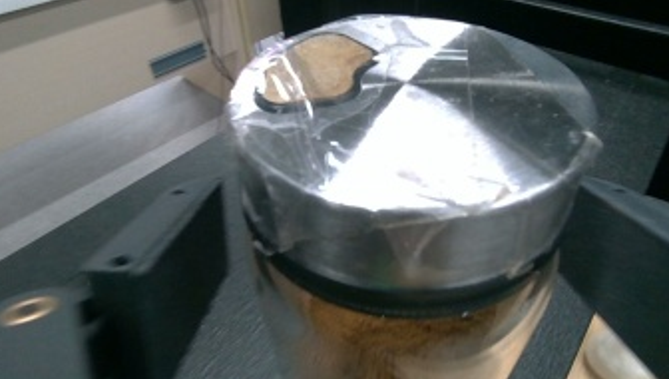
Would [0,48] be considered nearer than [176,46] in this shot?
Yes

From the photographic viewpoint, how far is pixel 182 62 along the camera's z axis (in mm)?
1481

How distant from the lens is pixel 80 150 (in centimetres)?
166.5

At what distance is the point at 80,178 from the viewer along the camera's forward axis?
1562 millimetres

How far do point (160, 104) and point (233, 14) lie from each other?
1.957 ft

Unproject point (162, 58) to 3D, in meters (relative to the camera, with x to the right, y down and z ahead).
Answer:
(-0.567, -0.431, 1.421)

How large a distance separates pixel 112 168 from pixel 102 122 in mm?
313

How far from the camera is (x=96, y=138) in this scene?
1.72 metres

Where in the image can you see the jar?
(411, 204)

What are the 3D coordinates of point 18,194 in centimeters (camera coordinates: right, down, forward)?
(-107.6, 1.6, 149.2)

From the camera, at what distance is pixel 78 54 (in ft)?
4.03

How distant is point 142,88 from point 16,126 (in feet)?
1.20

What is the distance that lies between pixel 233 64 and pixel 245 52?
0.07 meters

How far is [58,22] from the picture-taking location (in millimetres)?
1149

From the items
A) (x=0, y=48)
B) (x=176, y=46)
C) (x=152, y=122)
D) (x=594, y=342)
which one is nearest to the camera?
(x=594, y=342)

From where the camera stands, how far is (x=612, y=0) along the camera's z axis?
35.22 inches

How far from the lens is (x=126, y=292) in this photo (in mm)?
65

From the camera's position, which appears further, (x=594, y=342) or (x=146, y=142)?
(x=146, y=142)
